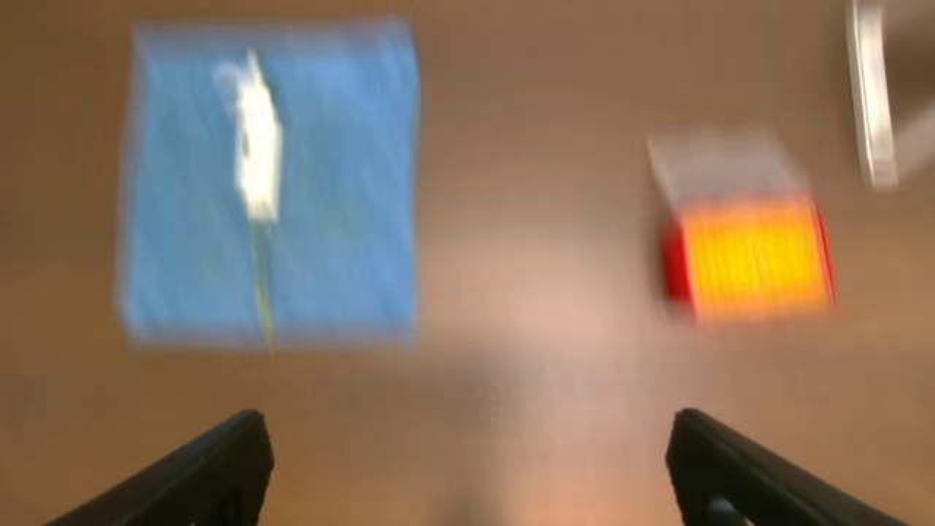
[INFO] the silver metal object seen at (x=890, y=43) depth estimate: 51.7 cm
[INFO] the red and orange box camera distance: 43.1 cm
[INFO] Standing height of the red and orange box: 5.3 cm
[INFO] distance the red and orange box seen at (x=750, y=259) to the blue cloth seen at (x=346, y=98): 43.7 cm
